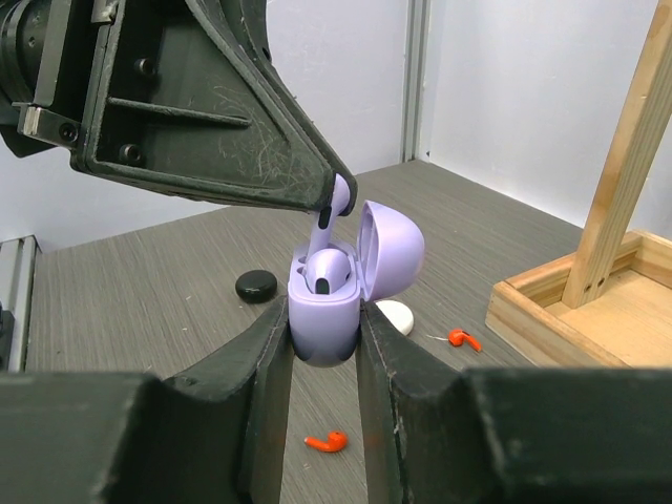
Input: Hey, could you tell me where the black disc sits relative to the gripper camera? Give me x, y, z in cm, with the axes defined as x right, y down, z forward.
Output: (-8.6, 3.4, 47.4)
